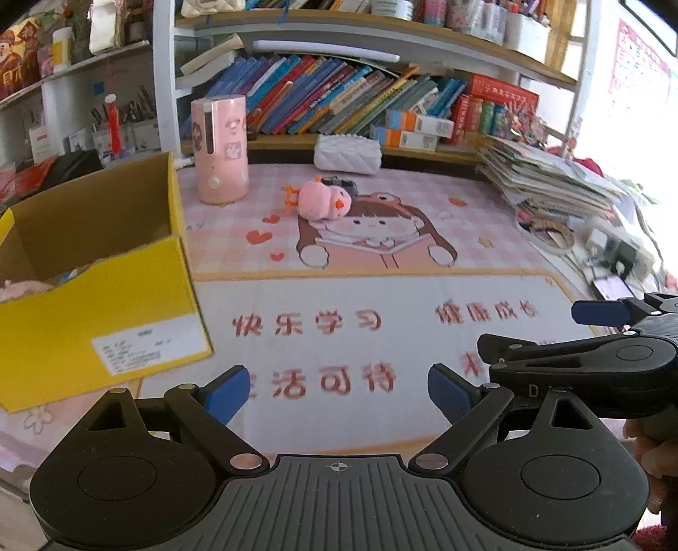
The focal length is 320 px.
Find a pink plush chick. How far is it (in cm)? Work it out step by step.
Pixel: (318, 201)
Endpoints: (286, 201), (350, 196)
Size in pixels = √((350 - 286)² + (201 - 196)²) = 64 px
True size ≈ 8.9 cm
Depth = focal length × true size / size in pixels = 320 × 8.9 / 64 = 44.5 cm
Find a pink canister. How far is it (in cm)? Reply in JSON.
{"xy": [220, 136], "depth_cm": 38.2}
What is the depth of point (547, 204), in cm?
50.0
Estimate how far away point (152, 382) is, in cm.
22.0
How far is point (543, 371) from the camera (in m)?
0.12
